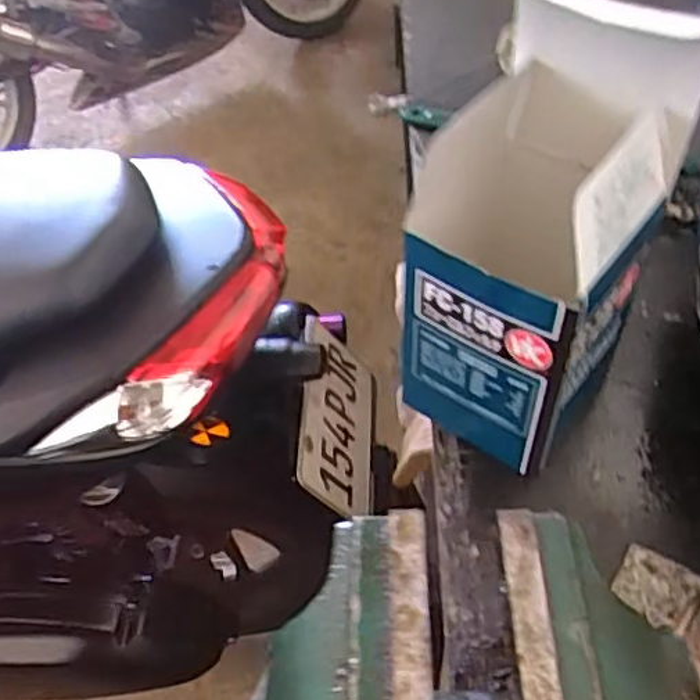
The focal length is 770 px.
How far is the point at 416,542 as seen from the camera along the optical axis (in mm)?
278

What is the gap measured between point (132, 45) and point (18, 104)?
463 mm

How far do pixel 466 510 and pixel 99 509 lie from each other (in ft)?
1.559

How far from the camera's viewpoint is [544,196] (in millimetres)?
500

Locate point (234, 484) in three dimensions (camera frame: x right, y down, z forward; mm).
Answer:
(-127, 149, 854)

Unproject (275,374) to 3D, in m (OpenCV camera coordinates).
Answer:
(-0.081, 0.027, 0.837)

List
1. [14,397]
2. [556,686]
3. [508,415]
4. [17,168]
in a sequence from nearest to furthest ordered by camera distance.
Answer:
[556,686], [508,415], [14,397], [17,168]

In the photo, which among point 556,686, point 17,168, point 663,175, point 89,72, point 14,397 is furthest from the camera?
point 89,72

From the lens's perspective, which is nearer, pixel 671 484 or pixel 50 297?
pixel 671 484

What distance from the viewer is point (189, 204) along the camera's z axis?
881 mm

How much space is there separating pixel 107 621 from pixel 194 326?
1.256 feet

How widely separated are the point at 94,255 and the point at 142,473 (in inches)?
10.21

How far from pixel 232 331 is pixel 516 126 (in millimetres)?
325

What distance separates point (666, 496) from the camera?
485 millimetres

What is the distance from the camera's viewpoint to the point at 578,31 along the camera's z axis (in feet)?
1.330

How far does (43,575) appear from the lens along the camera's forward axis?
862 millimetres

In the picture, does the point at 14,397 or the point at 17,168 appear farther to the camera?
the point at 17,168

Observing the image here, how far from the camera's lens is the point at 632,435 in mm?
514

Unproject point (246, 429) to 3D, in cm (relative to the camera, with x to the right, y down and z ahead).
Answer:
(-11.3, 8.6, 84.1)

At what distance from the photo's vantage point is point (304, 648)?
26.8 cm

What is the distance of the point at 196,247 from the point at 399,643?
2.327 ft

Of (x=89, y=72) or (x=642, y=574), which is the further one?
(x=89, y=72)

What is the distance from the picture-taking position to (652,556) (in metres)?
0.450
